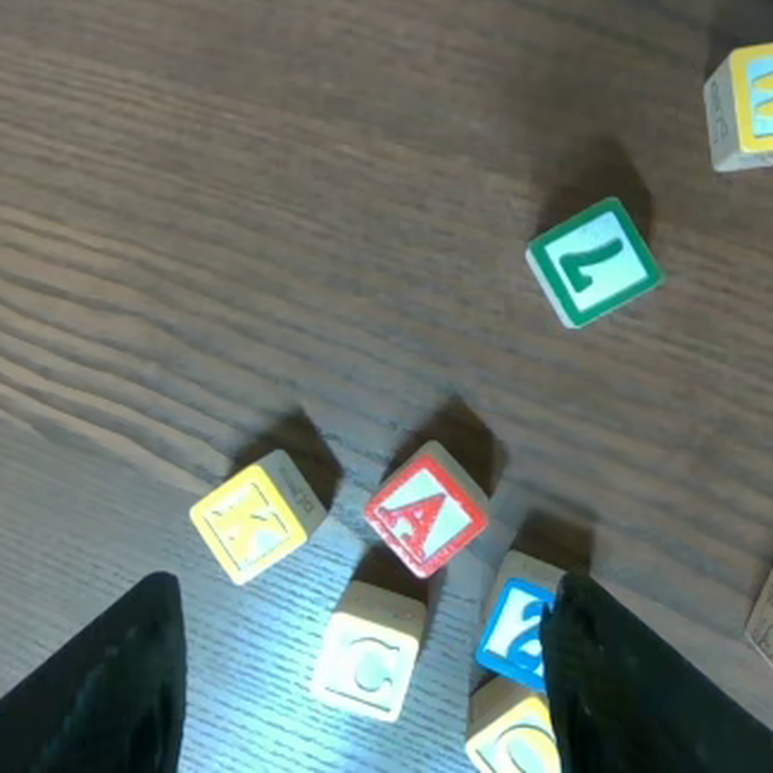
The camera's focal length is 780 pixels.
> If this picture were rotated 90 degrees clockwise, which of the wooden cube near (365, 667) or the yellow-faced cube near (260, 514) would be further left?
The wooden cube
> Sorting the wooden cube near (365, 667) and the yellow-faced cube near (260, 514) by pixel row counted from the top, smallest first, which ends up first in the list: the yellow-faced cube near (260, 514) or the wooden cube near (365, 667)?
The yellow-faced cube
